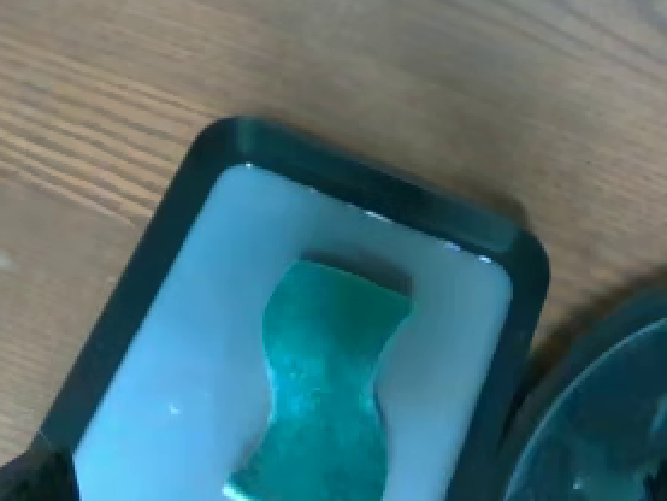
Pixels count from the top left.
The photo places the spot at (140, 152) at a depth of 16.9 inches.
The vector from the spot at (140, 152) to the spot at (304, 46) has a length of 4.5 inches.
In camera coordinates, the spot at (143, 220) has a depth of 16.4 inches.
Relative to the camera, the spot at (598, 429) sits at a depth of 15.4 inches.
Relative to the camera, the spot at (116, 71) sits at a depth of 17.5 inches.
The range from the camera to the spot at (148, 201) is 16.6 inches.
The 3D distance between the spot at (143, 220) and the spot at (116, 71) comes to 3.7 inches.
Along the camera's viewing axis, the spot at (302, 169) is 16.5 inches out.
